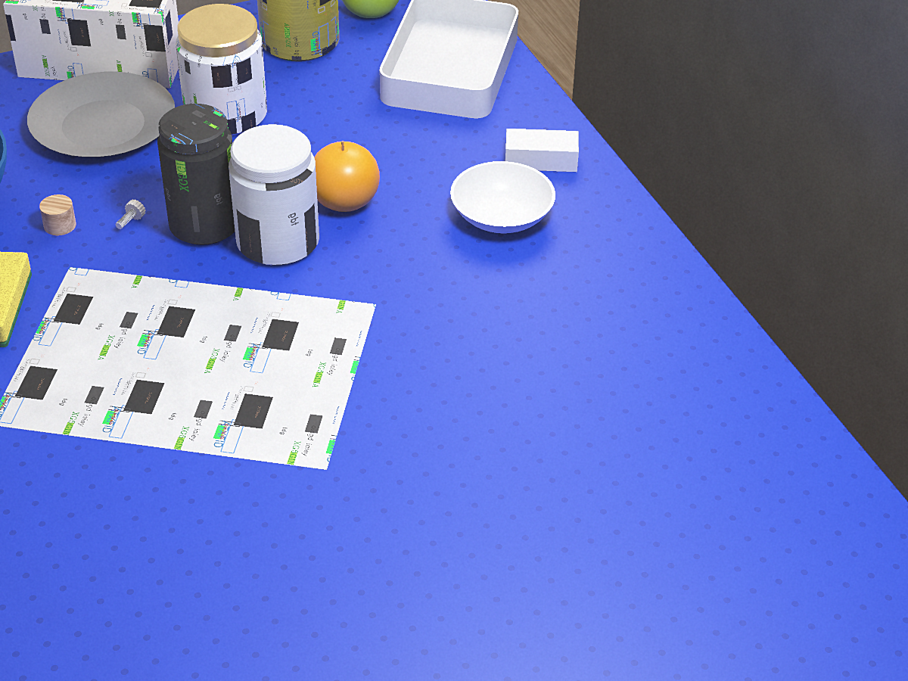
range to the jar @ column 223, row 63 (metres):
1.62
depth to the box @ column 543, row 149 (metres):
1.64
Euclidean distance the box @ column 543, row 149 to the spot at column 368, row 437 (metres):
0.41
depth of the spot at column 436, row 91 (metres):
1.71
measured distance the jar @ column 223, row 63 to the spot at column 507, row 211 (metres):
0.32
